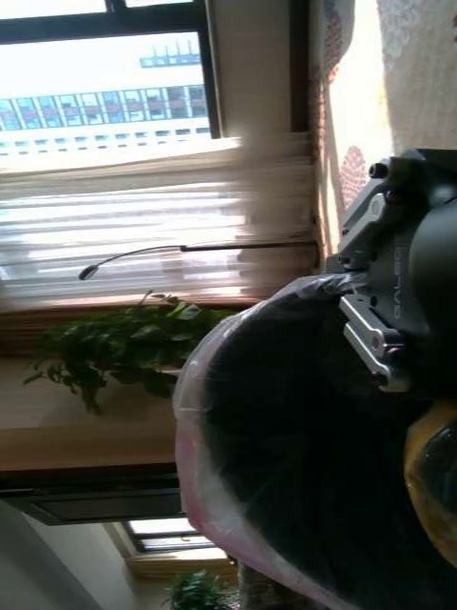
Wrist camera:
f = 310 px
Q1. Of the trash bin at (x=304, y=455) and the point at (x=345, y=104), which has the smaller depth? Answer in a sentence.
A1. That's the trash bin at (x=304, y=455).

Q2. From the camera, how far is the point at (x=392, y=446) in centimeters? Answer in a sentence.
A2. The depth is 21.4 cm.

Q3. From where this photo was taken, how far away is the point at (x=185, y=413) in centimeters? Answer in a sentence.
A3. Its depth is about 22.2 cm.

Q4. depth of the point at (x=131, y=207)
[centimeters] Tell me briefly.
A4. 241.1 cm or so.

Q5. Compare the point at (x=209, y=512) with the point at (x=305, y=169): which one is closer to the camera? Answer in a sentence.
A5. I'd say the point at (x=209, y=512).

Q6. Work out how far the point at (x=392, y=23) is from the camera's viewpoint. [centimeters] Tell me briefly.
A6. Estimated at 103.9 cm.

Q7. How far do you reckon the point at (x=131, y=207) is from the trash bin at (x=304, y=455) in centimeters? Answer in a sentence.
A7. It's about 244.3 cm.

